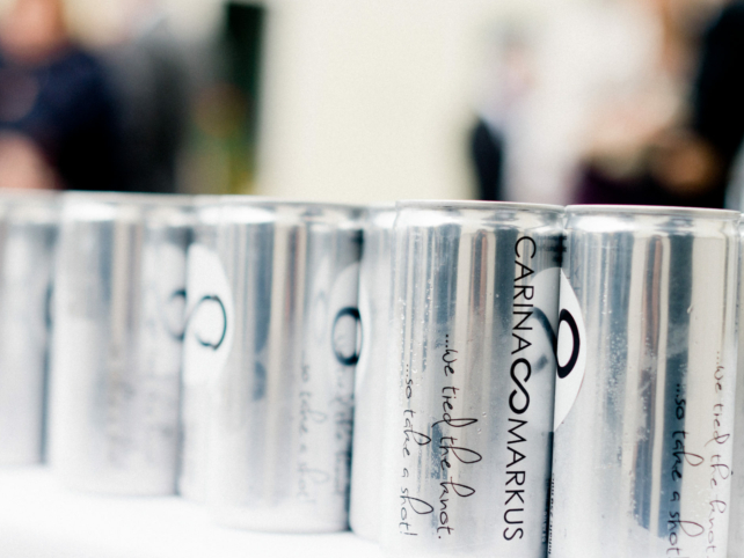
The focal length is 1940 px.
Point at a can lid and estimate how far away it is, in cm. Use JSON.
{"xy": [651, 210], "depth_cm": 57.7}
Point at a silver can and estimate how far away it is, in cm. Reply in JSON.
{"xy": [643, 397], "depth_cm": 58.1}
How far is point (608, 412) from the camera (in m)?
0.58
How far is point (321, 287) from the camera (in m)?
0.61
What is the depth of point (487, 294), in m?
0.58
